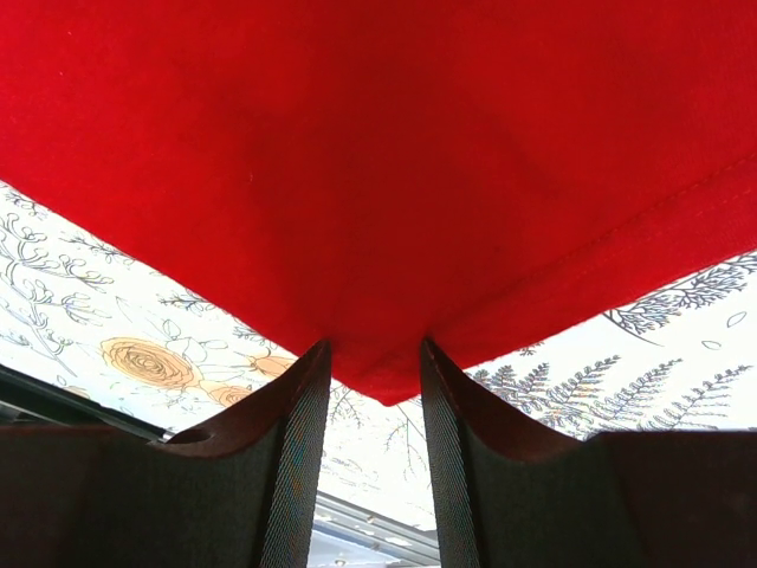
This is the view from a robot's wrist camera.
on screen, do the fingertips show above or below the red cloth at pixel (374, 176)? Below
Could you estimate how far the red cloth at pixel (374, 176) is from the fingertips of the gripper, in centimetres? Approx. 6.4 centimetres
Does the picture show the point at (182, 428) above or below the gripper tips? Below
